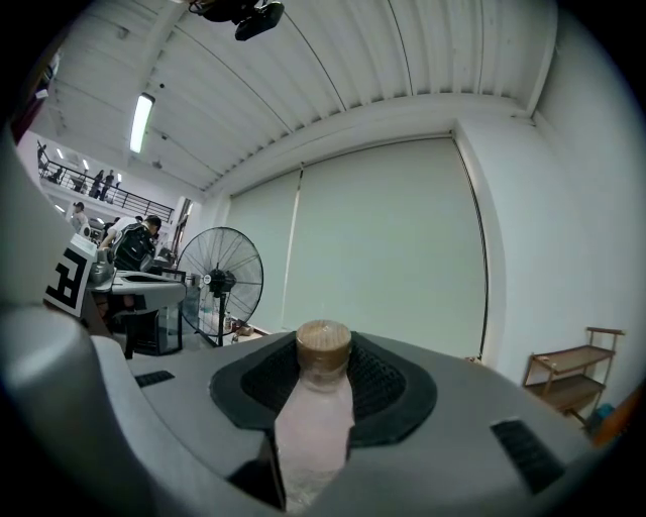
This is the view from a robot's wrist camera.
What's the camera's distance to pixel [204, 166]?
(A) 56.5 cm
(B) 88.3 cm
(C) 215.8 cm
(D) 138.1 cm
C
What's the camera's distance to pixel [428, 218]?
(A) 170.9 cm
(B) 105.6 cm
B
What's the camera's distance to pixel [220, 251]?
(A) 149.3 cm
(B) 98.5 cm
B
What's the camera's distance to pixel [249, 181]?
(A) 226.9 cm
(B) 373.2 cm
A
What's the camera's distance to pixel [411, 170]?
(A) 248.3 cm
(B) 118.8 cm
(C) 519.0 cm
B
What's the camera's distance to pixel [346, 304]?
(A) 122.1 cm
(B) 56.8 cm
A
